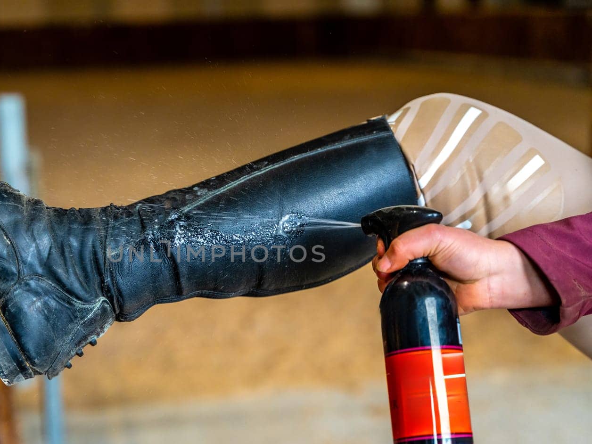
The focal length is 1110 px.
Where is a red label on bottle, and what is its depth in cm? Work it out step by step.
Position in the image: (428, 393)
Endpoints: (420, 348), (434, 435)
Size in pixels = sqrt((434 - 420)^2 + (435 - 348)^2) = 88 px
True size: about 7.5 cm
Distance from the camera = focal length * true size / size in pixels = 1110 * 7.5 / 88 = 94.6 cm
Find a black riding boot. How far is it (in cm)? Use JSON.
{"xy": [145, 239], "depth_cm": 108.5}
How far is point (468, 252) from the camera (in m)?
0.971
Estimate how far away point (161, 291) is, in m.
1.107
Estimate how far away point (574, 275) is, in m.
0.986
